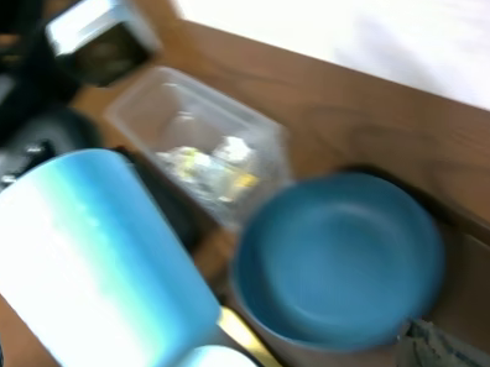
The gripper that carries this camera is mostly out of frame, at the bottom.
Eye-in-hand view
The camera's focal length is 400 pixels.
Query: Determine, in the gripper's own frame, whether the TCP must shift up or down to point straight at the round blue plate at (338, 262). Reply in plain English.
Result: Shift down.
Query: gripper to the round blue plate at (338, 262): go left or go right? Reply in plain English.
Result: My answer: right.
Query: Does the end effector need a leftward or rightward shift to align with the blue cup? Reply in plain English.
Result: The answer is left.
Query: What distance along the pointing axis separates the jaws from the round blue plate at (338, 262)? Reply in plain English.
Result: 31.1cm more.
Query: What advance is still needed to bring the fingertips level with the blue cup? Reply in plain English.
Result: Approx. 4.4cm.
